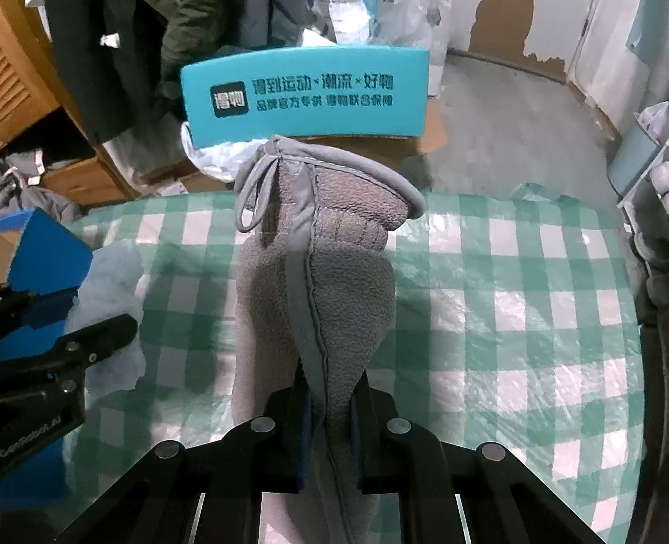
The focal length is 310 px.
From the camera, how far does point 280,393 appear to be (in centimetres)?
9.1

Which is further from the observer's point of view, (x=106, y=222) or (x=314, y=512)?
(x=106, y=222)

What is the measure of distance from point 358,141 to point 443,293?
29.0 centimetres

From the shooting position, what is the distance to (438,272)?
0.258 meters

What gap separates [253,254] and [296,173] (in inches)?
1.28

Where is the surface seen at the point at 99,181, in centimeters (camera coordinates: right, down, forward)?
(-69.1, -27.9, 69.2)

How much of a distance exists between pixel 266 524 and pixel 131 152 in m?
0.793

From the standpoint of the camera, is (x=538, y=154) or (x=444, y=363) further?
(x=538, y=154)

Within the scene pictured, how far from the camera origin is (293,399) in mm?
87

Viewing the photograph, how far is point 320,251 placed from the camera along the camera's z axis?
4.04 inches

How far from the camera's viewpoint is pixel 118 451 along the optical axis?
0.196 metres

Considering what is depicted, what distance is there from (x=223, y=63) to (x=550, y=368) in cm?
50.7

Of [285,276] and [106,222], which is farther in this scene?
[106,222]

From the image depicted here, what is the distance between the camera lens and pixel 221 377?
23.7cm

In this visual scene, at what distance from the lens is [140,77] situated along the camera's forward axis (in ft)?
1.211

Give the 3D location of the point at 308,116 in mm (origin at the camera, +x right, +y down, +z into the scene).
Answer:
(-34, -215, 387)

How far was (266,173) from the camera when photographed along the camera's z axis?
0.347 ft

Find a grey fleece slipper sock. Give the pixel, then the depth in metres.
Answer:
(313, 286), 0.102 metres
